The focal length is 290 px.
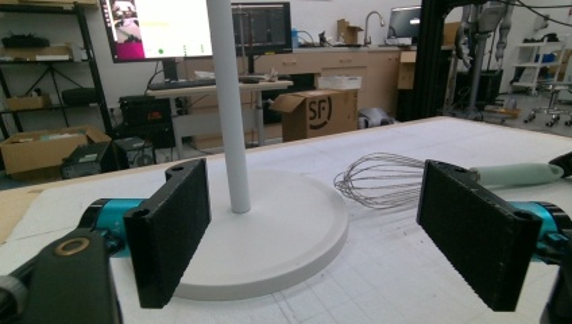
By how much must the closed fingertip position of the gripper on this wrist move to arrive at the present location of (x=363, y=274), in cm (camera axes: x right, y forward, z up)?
(4.8, 10.3, -7.6)

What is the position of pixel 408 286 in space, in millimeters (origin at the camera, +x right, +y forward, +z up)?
(85, 204, -88)

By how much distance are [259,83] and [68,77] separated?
2086 millimetres

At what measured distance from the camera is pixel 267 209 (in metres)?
0.29

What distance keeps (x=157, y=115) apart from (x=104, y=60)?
70.3 centimetres

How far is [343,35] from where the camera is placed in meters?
3.35

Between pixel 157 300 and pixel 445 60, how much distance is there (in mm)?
4106

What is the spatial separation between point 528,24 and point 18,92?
706.4cm

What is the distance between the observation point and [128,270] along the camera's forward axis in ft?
0.75

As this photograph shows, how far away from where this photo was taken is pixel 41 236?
281 millimetres

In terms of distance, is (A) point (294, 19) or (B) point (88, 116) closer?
(B) point (88, 116)

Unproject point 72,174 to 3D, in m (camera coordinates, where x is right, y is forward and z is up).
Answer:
(-0.996, 1.352, -0.060)

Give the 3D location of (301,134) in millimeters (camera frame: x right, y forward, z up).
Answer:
(104, 2000, 188)

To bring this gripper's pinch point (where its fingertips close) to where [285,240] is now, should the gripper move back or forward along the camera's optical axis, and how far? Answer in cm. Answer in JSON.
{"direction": "forward", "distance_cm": 13.0}

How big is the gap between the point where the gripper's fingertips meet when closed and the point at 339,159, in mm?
343

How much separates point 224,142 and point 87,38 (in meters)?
2.85

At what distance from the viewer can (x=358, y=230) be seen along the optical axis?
272 millimetres

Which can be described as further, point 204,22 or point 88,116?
point 88,116

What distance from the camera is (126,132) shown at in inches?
102.31

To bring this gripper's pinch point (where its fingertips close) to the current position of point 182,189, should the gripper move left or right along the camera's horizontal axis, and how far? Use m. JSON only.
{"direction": "left", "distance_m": 0.040}

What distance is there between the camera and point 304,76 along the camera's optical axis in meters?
2.86

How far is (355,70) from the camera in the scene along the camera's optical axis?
10.116ft

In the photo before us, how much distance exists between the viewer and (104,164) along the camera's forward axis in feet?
4.70

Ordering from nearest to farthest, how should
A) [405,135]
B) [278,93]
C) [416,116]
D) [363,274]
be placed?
[363,274] < [405,135] < [416,116] < [278,93]

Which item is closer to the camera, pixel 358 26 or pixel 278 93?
pixel 278 93

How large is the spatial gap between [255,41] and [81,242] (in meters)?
2.03

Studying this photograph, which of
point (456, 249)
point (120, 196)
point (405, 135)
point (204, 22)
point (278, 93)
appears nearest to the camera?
point (456, 249)
